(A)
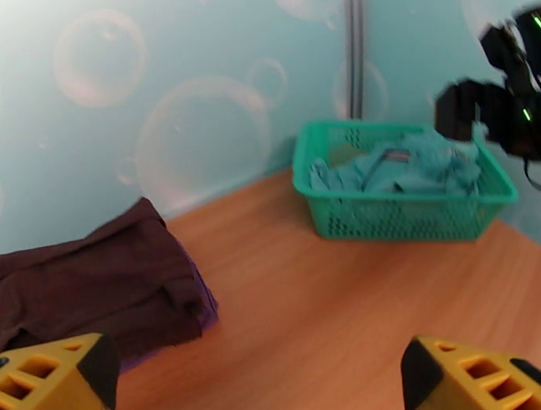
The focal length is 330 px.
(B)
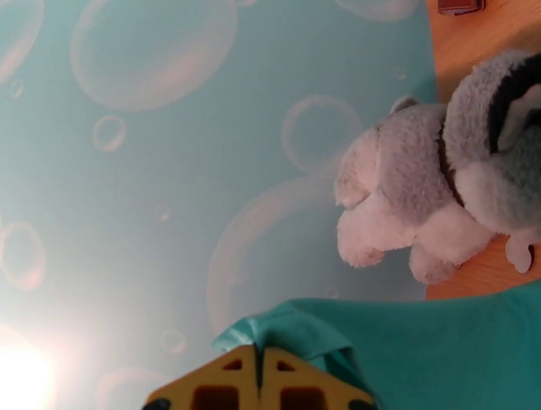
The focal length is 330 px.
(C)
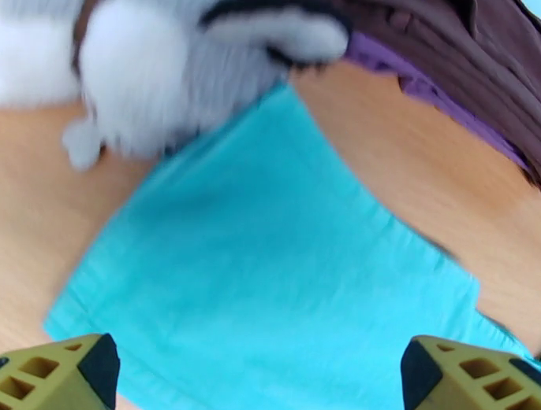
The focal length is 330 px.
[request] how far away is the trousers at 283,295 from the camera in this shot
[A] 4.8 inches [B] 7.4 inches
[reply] B
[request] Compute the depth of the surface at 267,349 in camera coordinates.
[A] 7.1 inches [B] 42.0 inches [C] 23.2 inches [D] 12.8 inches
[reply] A
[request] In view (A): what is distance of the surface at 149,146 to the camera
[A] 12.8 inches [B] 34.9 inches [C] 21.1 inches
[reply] C
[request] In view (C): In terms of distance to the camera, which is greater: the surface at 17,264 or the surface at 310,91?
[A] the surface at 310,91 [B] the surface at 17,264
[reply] A
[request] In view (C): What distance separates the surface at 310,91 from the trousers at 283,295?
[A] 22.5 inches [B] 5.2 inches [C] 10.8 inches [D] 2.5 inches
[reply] B
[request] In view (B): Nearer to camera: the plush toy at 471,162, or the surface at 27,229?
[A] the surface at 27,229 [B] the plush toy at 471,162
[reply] B
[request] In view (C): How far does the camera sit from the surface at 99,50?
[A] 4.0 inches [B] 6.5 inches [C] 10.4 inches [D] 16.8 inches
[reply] A
